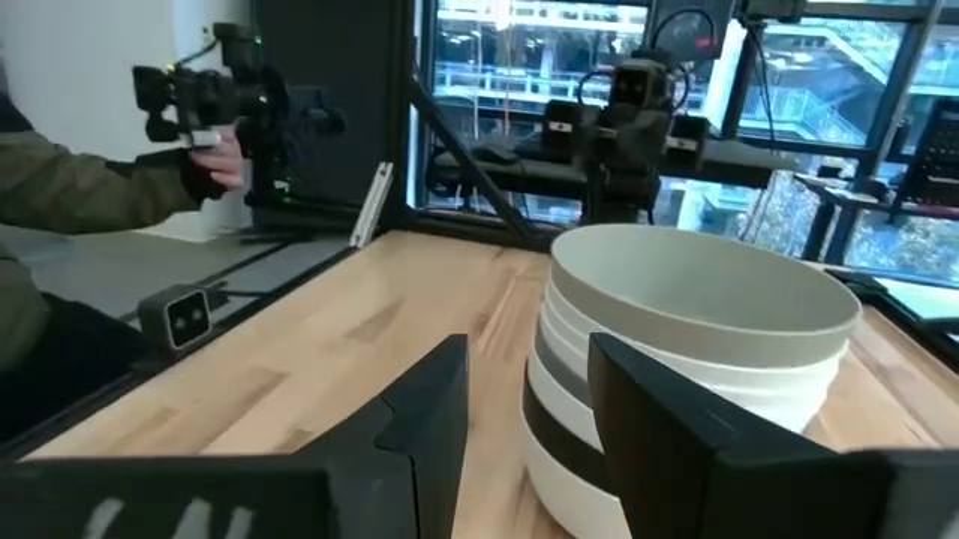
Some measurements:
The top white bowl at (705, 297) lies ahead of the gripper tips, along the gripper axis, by 20.1 cm.
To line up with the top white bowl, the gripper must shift right.
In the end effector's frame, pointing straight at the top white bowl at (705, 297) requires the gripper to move down.
